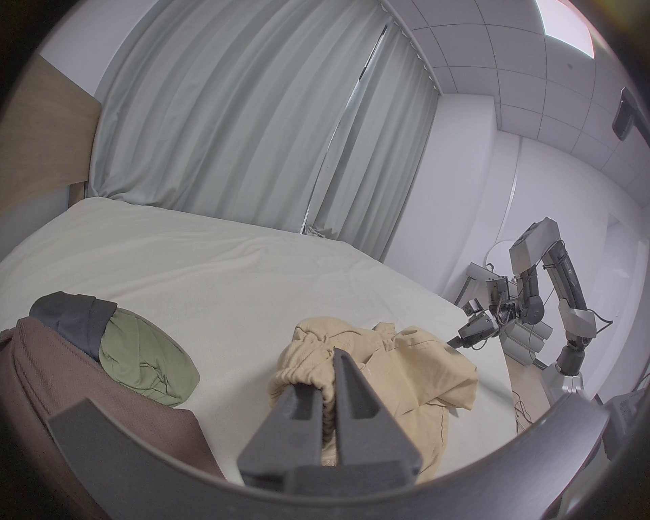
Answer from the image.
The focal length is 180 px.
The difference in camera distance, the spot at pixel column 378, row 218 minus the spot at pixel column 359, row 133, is 0.67m.
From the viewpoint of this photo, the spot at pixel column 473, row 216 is 1.68m away.
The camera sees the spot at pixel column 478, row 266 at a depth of 1.74m.
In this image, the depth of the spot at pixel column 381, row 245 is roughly 2.11m.
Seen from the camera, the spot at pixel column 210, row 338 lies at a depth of 0.23m.
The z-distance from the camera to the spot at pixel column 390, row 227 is 2.07m.
